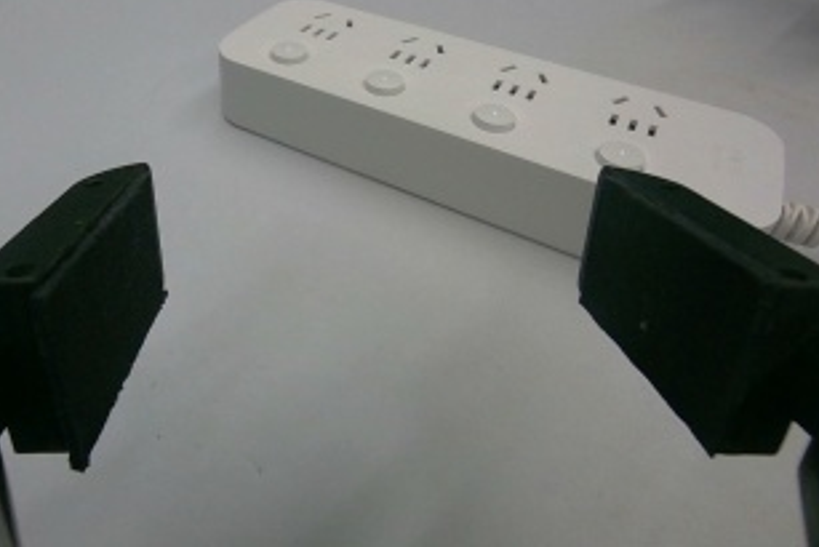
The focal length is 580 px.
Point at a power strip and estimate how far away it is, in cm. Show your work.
Pixel: (478, 126)
Edges: (221, 64), (776, 217)
Apparent size = √((776 - 221)² + (217 - 64)²) = 576 px
Physical size ≈ 19.3 cm
Distance = focal length × physical size / apparent size = 580 × 19.3 / 576 = 19.4 cm
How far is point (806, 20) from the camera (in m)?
0.333
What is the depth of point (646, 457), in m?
0.146
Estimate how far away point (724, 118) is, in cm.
20.1
